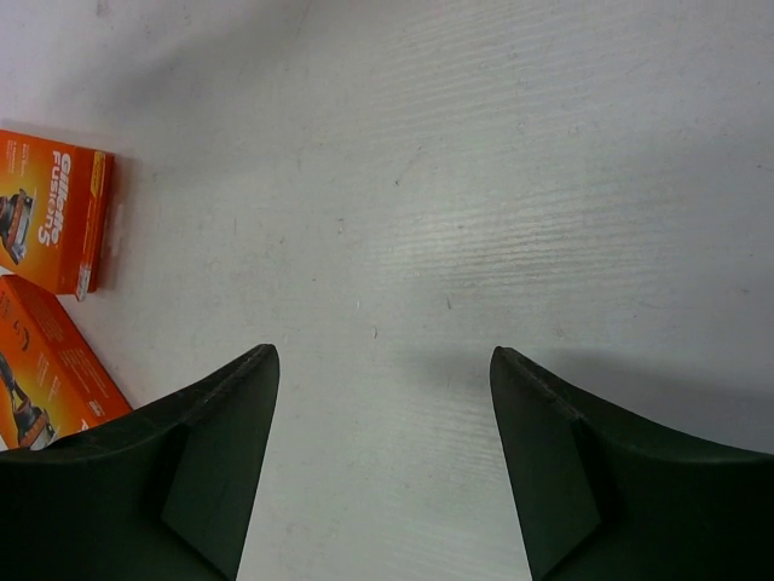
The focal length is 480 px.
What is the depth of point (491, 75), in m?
0.19
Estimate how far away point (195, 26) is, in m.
0.28
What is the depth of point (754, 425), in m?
0.15
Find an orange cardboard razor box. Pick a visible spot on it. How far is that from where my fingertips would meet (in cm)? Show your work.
Where the fingertips would meet: pixel (375, 349), depth ~ 14.9 cm
Orange cardboard razor box: pixel (55, 182), depth ~ 31.2 cm
Forward = object depth - fingertip depth = 31.2 - 14.9 = 16.3 cm
Right of the fingertips ~ -21.6 cm
Down from the fingertips ~ -9.0 cm
Straight-line distance = sqrt(forward**2 + right**2 + down**2) = sqrt(16.3**2 + (-21.6)**2 + (-9.0)**2) = 28.5 cm
